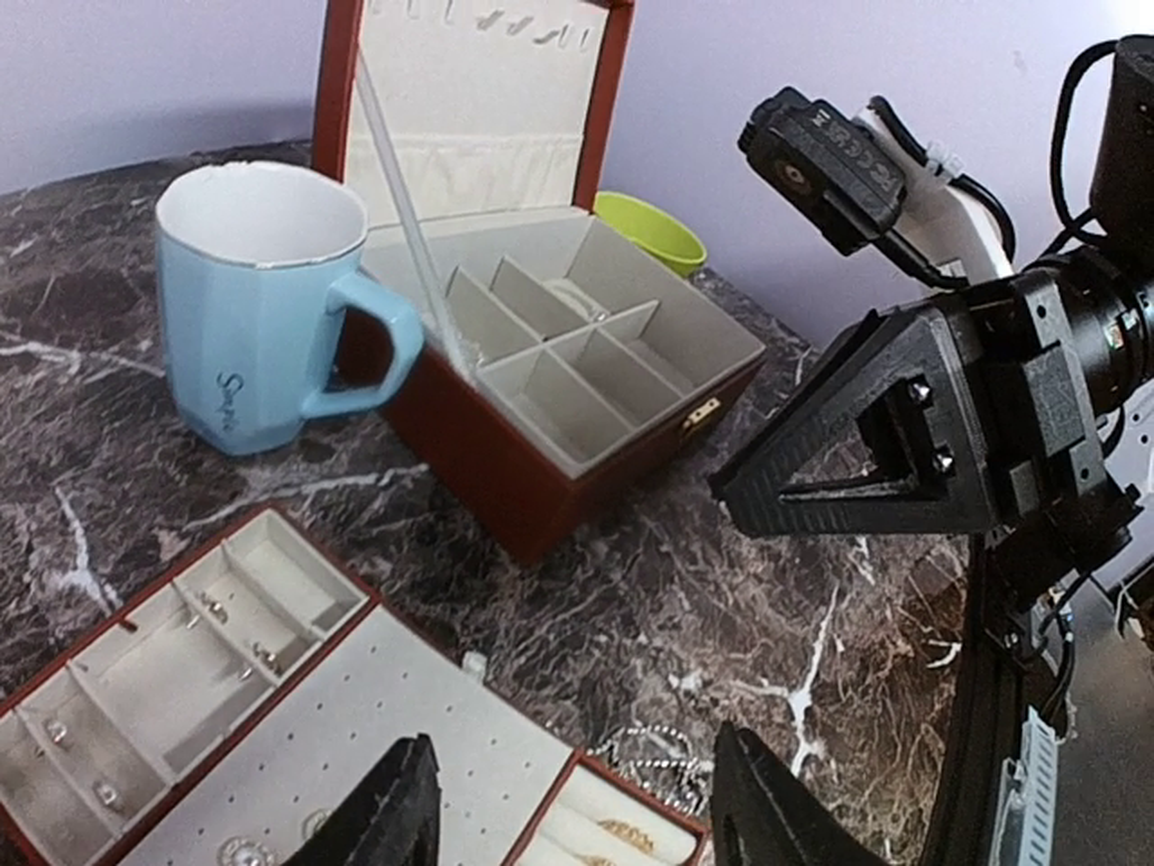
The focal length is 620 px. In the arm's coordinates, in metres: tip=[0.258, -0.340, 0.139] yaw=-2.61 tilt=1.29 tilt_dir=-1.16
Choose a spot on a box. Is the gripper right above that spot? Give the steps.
Box: pixel (603, 361)
Where the gripper would land: (424, 862)
Gap right in the image ~ 0.066 m
Gap up in the image ~ 0.284 m
Image right, in the arm's axes = (cos(yaw), sin(yaw)) = (cos(-2.61), sin(-2.61)) = (-0.862, -0.507)
Image up, in the arm's axes = (-sin(yaw), cos(yaw)) = (0.507, -0.862)
Move = gap right * image right + gap up * image up = 0.066 * (-0.862, -0.507) + 0.284 * (0.507, -0.862) = (0.087, -0.278) m
Goal = tip + move = (0.258, -0.340) + (0.087, -0.278) = (0.345, -0.618) m
Length of the move = sqrt(0.087**2 + (-0.278)**2) = 0.291 m
Lined up (within 0.02 m)? 0.291 >= 0.02, so no
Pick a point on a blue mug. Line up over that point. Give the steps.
Blue mug: pixel (258, 239)
Where the gripper would land: (424, 862)
Gap right in the image ~ -0.126 m
Gap up in the image ~ 0.197 m
Image right, in the arm's axes = (cos(yaw), sin(yaw)) = (cos(-2.61), sin(-2.61)) = (-0.862, -0.507)
Image up, in the arm's axes = (-sin(yaw), cos(yaw)) = (0.507, -0.862)
Move = gap right * image right + gap up * image up = -0.126 * (-0.862, -0.507) + 0.197 * (0.507, -0.862) = (0.208, -0.106) m
Goal = tip + move = (0.258, -0.340) + (0.208, -0.106) = (0.466, -0.446) m
Length of the move = sqrt(0.208**2 + (-0.106)**2) = 0.233 m
Lined up before the move (within 0.02 m)? 0.233 >= 0.02, so no
